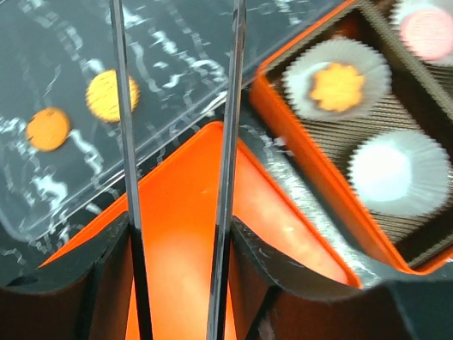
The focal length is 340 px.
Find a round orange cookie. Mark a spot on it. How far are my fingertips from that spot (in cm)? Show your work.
Where the fingertips would meet: pixel (183, 219), depth ~ 14.9 cm
Round orange cookie: pixel (47, 130), depth ~ 32.5 cm
Ahead = object depth - fingertip depth = 32.5 - 14.9 = 17.6 cm
Right of the fingertips ~ -13.5 cm
Down from the fingertips ~ -6.4 cm
Total distance = sqrt(ahead**2 + right**2 + down**2) = sqrt(17.6**2 + (-13.5)**2 + (-6.4)**2) = 23.1 cm
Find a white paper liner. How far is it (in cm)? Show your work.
Position in the image: (343, 51)
Edges: (285, 88), (389, 70)
Apparent span = sqrt((389 - 285)**2 + (88 - 70)**2) = 106 px
Physical span ~ 8.7 cm
Distance from the camera = focal length * physical span / apparent span = 340 * 8.7 / 106 = 27.9 cm
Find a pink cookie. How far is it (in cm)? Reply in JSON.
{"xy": [429, 31], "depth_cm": 27.1}
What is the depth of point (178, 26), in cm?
32.6
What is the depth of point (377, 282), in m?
0.298
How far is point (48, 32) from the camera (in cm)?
34.0
